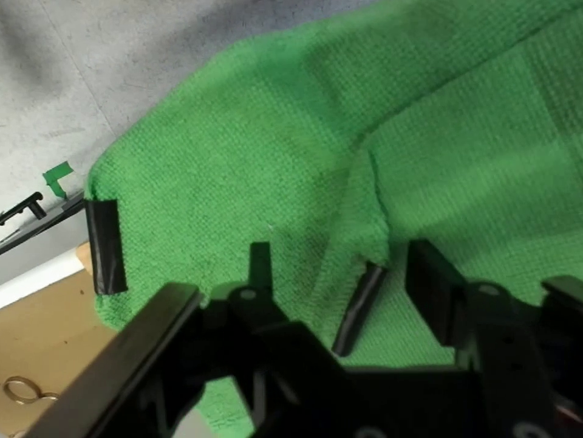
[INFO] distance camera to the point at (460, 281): 13.6 cm
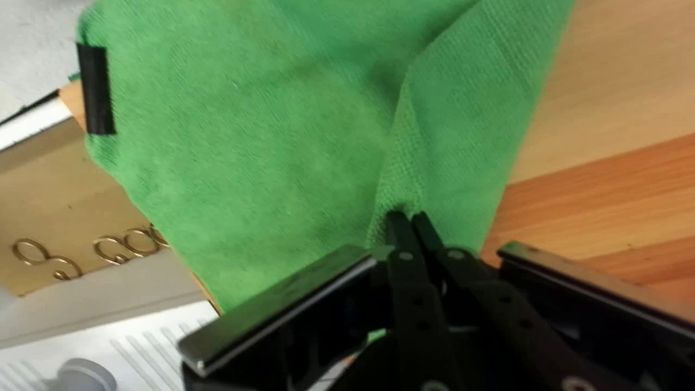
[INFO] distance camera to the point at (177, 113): 22.9 cm
